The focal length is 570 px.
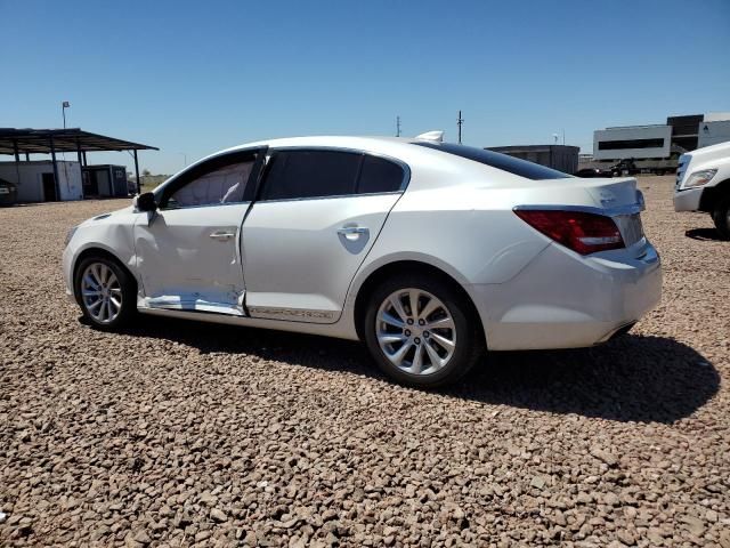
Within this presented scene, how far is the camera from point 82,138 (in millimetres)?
38156

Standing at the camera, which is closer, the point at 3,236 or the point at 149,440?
the point at 149,440

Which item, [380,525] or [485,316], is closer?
[380,525]

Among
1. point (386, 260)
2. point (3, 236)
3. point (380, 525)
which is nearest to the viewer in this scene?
point (380, 525)

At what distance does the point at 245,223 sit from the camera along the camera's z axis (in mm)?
4020

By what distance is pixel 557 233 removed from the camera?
303 centimetres

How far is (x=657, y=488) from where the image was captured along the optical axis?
7.95 feet

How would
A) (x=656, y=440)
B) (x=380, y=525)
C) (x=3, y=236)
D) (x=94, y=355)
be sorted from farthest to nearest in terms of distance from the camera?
(x=3, y=236) > (x=94, y=355) > (x=656, y=440) > (x=380, y=525)

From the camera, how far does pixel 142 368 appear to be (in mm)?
4031

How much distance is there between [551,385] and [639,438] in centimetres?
75

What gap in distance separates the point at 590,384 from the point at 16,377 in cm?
379

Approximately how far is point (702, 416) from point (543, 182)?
5.07 feet

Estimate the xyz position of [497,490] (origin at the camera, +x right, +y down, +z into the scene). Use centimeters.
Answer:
(57, 93, 244)

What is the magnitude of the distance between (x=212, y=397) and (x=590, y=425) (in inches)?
85.5

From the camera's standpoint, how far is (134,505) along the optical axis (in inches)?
93.7

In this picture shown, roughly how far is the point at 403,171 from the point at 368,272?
0.66 metres

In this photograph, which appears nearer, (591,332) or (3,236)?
(591,332)

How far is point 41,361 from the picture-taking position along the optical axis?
13.8 ft

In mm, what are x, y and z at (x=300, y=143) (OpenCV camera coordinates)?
(-461, -934, 4070)

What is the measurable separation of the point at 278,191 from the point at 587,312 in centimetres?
221

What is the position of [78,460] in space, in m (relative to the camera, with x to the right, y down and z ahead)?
(-1.39, 0.90, 2.75)

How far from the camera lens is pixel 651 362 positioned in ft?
12.7

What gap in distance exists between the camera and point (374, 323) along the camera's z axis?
3533 mm
